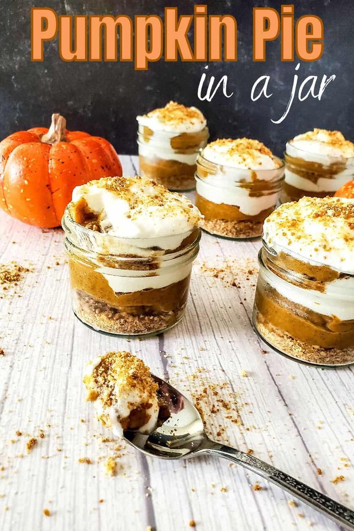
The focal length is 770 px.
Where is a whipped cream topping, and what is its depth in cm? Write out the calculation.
Pixel: (138, 208)
Opposite edges: (73, 193), (199, 222)
Apparent span = √((199 - 73)² + (222 - 193)²) = 129 px
Actual span ≈ 6.8 cm
Distance = focal length · actual span / apparent span = 770 · 6.8 / 129 = 40.6 cm
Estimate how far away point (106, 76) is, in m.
0.693
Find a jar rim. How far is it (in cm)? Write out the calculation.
Pixel: (242, 169)
Opposite edges: (196, 161), (282, 170)
Apparent span = √((282 - 196)² + (170 - 161)²) = 86 px
Actual span ≈ 5.7 cm
Distance = focal length · actual span / apparent span = 770 · 5.7 / 86 = 51.0 cm
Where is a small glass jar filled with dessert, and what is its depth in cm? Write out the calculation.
Pixel: (129, 254)
Opposite edges: (126, 177), (134, 335)
Apparent span = √((134 - 126)² + (335 - 177)²) = 158 px
Actual span ≈ 8.3 cm
Distance = focal length · actual span / apparent span = 770 · 8.3 / 158 = 40.4 cm
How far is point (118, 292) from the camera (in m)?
0.401
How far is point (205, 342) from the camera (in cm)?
42.1
